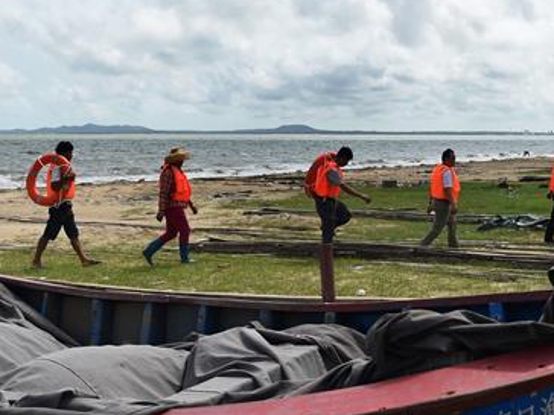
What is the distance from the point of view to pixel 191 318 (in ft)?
19.8

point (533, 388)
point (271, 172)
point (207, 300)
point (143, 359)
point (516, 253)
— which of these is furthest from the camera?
point (271, 172)

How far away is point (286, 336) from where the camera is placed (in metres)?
4.83

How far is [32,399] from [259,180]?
40.2 meters

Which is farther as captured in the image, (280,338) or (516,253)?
(516,253)

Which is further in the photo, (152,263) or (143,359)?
(152,263)

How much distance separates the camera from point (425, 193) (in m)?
28.5

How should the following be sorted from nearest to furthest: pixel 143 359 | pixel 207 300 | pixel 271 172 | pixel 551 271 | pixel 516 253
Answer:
1. pixel 551 271
2. pixel 143 359
3. pixel 207 300
4. pixel 516 253
5. pixel 271 172

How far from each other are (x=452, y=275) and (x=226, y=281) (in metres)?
3.33

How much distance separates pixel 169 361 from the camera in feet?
16.1

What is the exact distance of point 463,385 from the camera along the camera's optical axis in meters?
3.29

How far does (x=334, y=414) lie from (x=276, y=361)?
1.16m

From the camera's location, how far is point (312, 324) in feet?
17.2

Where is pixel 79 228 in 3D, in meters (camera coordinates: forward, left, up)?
(21.32, 4.61, -0.49)

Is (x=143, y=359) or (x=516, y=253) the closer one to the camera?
(x=143, y=359)

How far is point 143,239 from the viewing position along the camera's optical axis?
18.7 meters

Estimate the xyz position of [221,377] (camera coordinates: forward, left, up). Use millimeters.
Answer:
(4386, 262, -862)

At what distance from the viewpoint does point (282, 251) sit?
15.3 m

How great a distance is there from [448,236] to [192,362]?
429 inches

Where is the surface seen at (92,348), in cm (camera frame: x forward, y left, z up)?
(485, 98, -77)

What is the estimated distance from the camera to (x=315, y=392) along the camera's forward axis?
3.85m

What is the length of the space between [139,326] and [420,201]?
20092 millimetres

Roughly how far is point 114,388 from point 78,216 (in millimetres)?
21082
